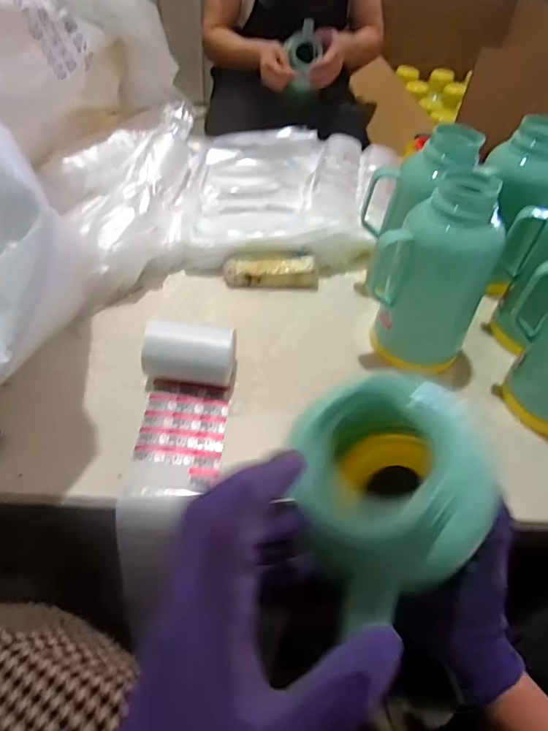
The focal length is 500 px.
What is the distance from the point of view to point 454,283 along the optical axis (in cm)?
64.1

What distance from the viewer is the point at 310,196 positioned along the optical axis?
0.89 m

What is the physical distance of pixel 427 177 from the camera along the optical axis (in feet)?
2.32

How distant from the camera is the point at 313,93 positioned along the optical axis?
1.19 metres

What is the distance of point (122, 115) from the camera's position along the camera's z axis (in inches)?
38.11

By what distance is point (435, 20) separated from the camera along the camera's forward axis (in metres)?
1.51

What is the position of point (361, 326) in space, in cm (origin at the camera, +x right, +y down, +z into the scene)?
(13.7, -6.1, 78.5)

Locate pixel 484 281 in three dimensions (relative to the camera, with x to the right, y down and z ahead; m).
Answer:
(0.271, -0.108, 0.645)

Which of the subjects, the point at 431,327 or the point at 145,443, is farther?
the point at 431,327

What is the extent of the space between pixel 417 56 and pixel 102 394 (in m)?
1.54

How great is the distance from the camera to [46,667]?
41.3 centimetres

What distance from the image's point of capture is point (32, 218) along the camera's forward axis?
0.44m

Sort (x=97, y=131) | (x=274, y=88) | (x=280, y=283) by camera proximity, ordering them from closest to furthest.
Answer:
(x=280, y=283) → (x=97, y=131) → (x=274, y=88)

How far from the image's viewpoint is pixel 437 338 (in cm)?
69.7

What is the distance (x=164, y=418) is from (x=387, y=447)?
425mm

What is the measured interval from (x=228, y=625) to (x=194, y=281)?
0.69 metres

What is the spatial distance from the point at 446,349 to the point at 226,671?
603 millimetres

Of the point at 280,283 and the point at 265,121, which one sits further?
the point at 265,121

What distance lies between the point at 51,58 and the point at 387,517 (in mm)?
795

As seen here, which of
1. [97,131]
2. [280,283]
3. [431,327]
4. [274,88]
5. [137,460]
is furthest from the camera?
[274,88]

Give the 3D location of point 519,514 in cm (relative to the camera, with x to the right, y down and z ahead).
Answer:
(31.9, 19.4, 65.1)

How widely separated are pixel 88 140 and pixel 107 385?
545 millimetres
